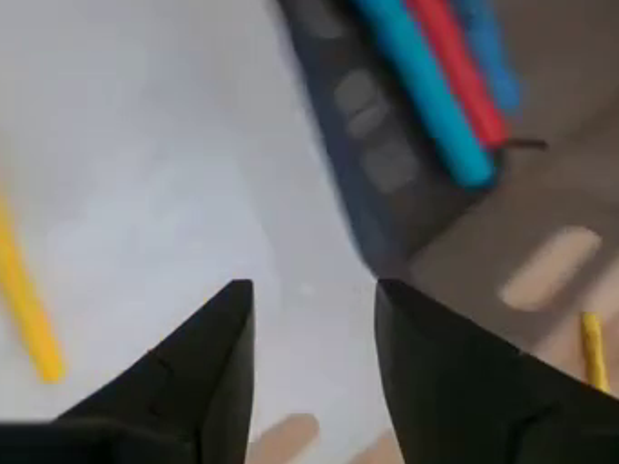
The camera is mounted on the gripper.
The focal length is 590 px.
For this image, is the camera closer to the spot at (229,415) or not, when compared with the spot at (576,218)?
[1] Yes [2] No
1
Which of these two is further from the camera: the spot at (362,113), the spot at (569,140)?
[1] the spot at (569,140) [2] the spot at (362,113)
1
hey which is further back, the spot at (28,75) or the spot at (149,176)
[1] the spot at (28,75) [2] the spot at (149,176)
2
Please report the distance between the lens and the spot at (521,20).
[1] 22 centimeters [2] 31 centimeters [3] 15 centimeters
2
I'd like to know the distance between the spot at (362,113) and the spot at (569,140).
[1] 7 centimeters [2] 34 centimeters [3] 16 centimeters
3
